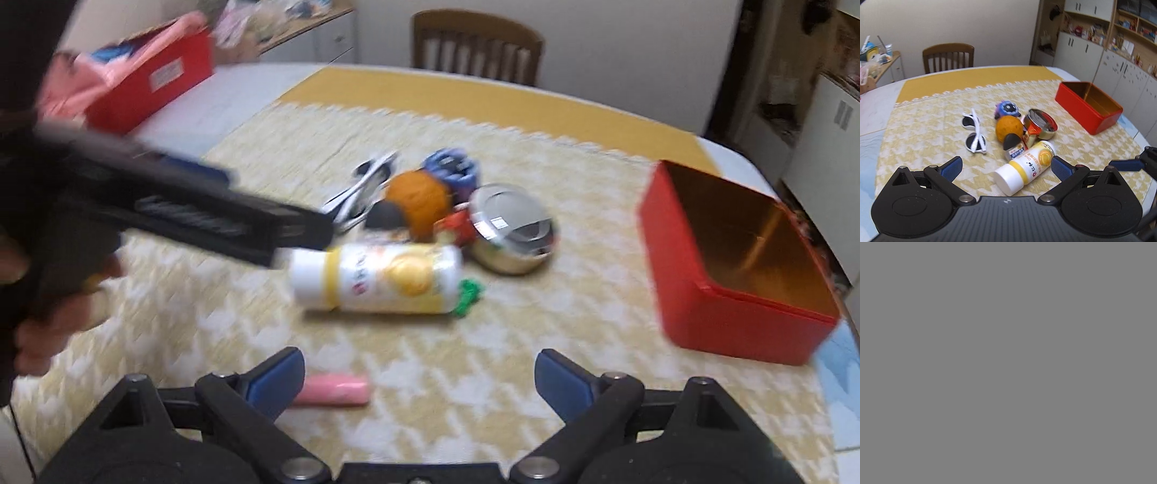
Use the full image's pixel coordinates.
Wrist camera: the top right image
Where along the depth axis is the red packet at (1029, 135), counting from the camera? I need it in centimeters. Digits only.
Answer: 25.4
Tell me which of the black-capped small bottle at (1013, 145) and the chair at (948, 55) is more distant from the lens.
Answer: chair
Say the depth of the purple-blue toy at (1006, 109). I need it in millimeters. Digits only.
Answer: 284
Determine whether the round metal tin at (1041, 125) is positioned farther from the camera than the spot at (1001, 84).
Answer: no
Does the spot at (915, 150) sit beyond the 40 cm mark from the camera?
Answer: no
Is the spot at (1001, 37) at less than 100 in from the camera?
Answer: yes
